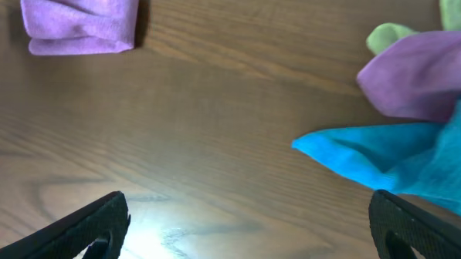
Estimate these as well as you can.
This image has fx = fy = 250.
Please say distance from gripper finger tip until the purple cloth @ (79,13). (in inches) Number only.
=> 13.9
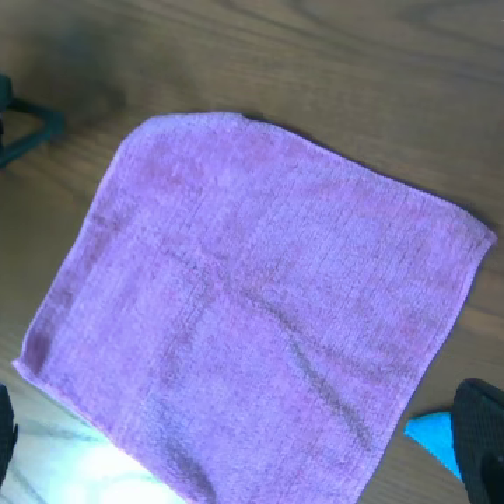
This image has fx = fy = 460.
Please say distance from gripper finger tip until the purple cloth @ (240,328). (in inches) Number only.
=> 10.6
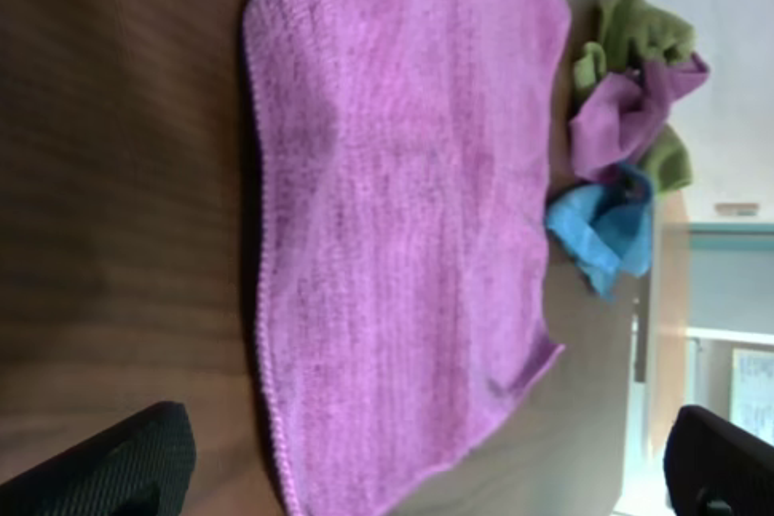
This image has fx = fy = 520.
Please say distance from gripper finger tip until the blue cloth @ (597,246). (in inches) Number only.
=> 14.9
